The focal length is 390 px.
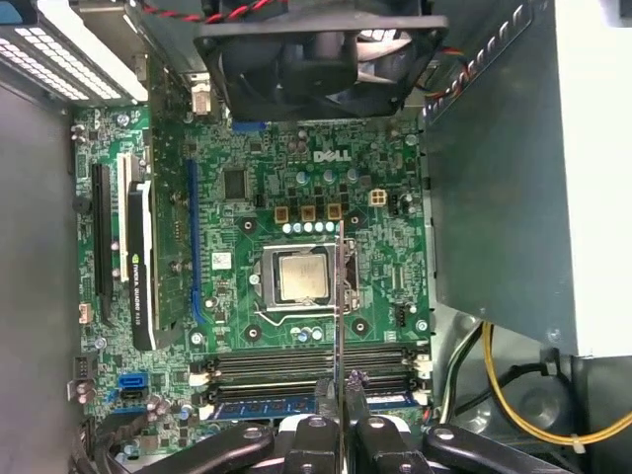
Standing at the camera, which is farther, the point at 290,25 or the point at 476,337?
the point at 476,337

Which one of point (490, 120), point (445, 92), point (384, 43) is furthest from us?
point (445, 92)

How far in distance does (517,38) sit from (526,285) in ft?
0.34

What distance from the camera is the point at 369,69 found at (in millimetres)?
191

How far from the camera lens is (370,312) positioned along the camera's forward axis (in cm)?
27.5

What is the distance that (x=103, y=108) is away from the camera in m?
0.27

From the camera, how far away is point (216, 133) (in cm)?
27.6

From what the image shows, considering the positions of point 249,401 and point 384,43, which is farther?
point 249,401

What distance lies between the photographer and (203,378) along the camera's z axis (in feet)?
0.83

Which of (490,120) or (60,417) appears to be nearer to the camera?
(490,120)

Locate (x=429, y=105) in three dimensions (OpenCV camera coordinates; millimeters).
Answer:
(79, -94, 268)

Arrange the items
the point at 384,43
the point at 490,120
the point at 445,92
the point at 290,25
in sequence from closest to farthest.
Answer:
the point at 290,25
the point at 384,43
the point at 490,120
the point at 445,92

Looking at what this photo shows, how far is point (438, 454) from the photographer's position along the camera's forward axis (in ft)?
0.34

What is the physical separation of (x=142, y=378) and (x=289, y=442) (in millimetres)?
187

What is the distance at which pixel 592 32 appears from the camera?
139mm

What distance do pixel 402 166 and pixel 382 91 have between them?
84mm

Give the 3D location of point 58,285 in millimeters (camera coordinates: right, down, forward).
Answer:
(-168, 29, 254)

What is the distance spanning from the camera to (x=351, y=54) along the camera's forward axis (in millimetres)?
168

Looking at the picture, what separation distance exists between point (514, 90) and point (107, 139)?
0.839 ft

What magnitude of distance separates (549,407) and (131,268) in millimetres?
303

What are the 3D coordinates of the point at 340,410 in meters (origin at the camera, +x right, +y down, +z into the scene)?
(0.009, 0.060, 0.138)

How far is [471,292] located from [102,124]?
27.0cm

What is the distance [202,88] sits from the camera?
25.2cm
